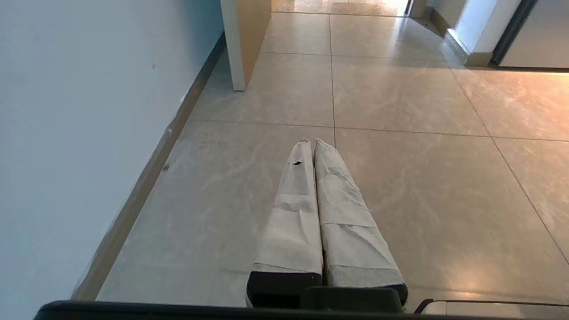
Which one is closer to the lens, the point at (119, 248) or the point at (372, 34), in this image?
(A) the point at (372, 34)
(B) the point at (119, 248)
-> B
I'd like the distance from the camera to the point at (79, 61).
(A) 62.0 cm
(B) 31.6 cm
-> A
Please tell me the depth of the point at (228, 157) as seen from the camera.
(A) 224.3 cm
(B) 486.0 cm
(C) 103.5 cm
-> C
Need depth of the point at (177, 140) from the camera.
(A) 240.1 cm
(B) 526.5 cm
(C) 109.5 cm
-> C
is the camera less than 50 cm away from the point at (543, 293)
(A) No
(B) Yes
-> A
